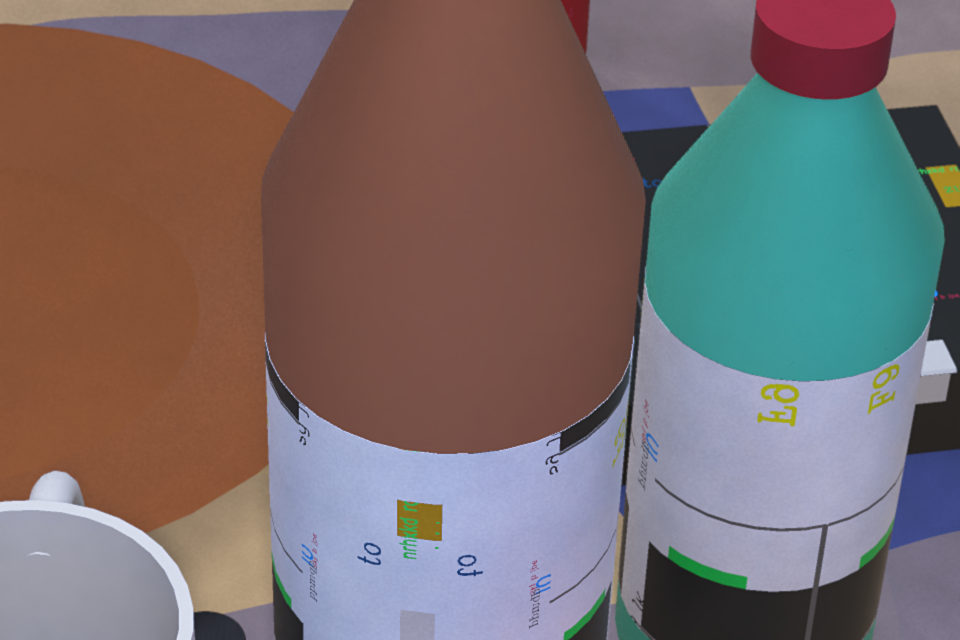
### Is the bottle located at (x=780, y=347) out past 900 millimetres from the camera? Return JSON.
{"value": false}

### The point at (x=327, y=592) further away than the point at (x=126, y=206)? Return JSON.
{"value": false}

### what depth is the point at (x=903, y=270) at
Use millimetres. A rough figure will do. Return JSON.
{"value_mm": 586}

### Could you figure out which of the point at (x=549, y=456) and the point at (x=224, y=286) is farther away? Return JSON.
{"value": "point at (x=224, y=286)"}

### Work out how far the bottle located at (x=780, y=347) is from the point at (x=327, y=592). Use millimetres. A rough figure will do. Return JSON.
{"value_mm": 115}

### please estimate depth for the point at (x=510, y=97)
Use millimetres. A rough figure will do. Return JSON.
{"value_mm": 486}

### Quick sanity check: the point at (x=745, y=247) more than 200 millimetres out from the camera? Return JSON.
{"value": true}

